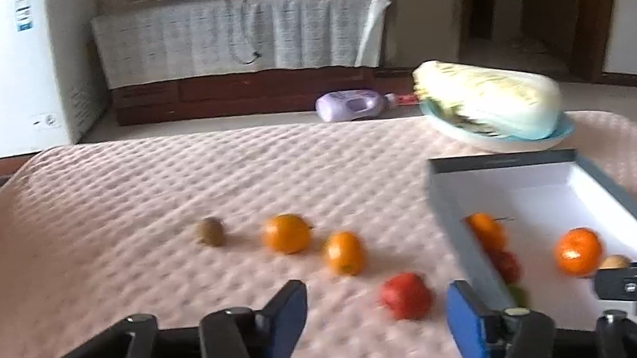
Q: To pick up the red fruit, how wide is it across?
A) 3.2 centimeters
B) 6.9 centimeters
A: A)
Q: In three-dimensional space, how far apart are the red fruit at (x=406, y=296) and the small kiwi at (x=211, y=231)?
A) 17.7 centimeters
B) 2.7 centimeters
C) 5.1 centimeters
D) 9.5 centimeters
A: A)
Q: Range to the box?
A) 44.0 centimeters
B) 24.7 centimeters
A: A)
